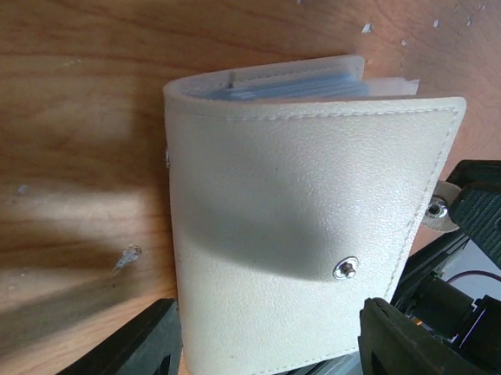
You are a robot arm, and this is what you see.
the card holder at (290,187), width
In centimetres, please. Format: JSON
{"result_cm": 7.4}
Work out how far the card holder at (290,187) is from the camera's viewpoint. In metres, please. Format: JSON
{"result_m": 0.082}
